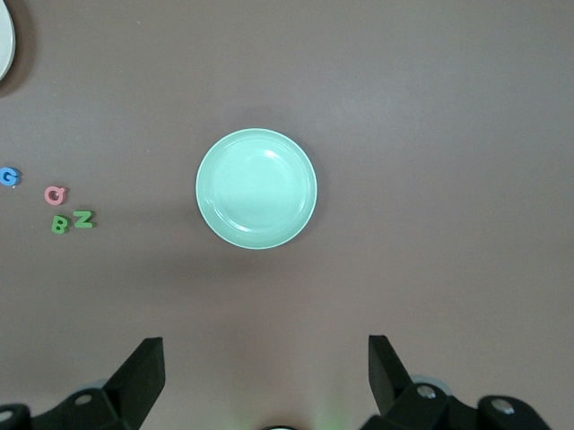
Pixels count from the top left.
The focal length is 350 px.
width across the green plate at (257, 188) ... 199 mm
distance camera to the green plate at (257, 188) ... 588 mm
